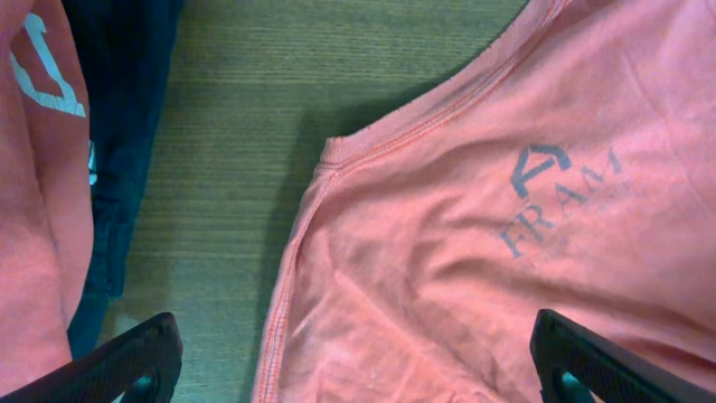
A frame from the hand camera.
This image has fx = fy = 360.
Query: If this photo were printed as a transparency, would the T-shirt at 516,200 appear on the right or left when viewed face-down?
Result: Left
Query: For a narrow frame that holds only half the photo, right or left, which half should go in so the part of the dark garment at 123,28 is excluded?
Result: Right
